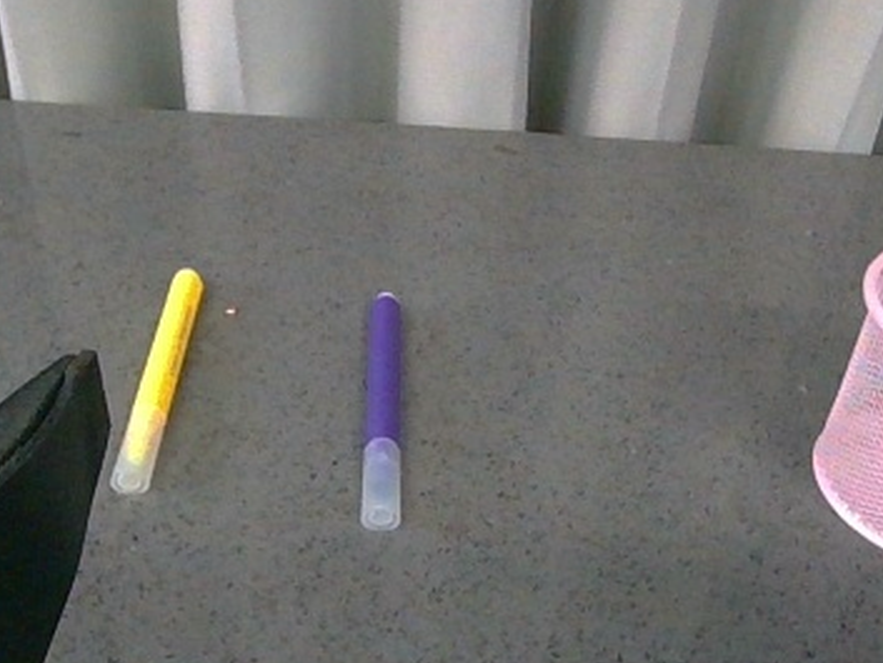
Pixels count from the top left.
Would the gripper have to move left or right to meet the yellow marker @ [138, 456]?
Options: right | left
left
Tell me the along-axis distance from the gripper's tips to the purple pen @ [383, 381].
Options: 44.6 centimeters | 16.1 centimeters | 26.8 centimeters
26.8 centimeters
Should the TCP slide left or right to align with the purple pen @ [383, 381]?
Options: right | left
left
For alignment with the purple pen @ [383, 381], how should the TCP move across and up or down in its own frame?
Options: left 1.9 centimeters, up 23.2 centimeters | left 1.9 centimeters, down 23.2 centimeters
left 1.9 centimeters, down 23.2 centimeters
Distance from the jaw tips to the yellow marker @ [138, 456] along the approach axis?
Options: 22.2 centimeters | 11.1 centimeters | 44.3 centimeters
22.2 centimeters
